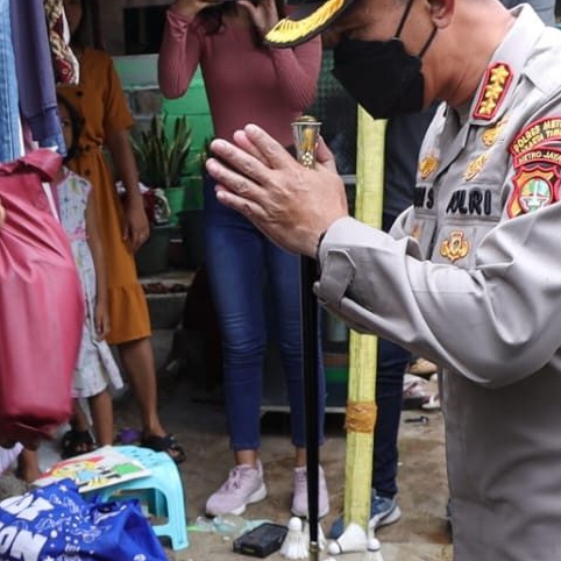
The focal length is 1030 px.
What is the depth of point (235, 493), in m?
4.30
